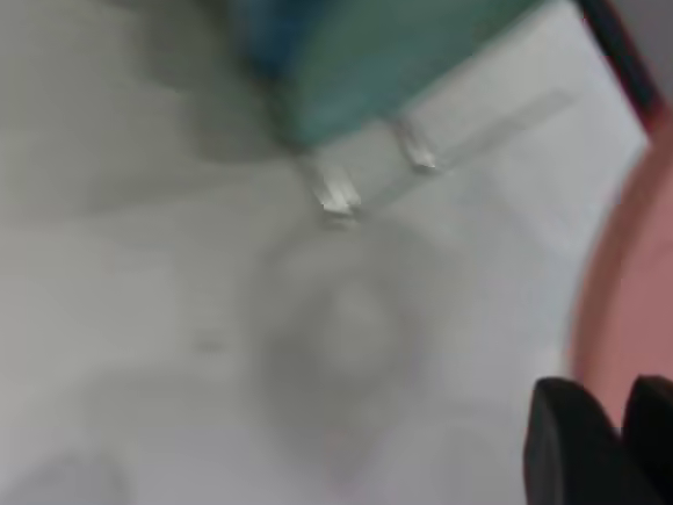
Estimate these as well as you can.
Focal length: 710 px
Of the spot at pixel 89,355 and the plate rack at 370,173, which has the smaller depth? the spot at pixel 89,355
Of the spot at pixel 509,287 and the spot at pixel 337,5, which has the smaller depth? the spot at pixel 337,5
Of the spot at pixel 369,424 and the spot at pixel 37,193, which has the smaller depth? the spot at pixel 37,193
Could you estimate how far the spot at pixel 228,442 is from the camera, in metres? 0.280 m
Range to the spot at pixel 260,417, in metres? 0.293 m
